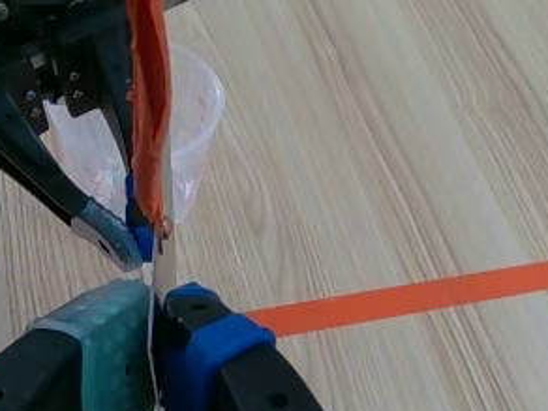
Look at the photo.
Which is nearer to us in this shot, the point at x=68, y=79 or the point at x=380, y=378?
[A] the point at x=68, y=79 [B] the point at x=380, y=378
-> A
Which is nearer to us in this shot, the point at x=107, y=261 or the point at x=483, y=124?
[A] the point at x=107, y=261 [B] the point at x=483, y=124
-> A
Which is nearer to us in this shot, the point at x=94, y=15 or the point at x=182, y=45?
[A] the point at x=94, y=15 [B] the point at x=182, y=45
-> A
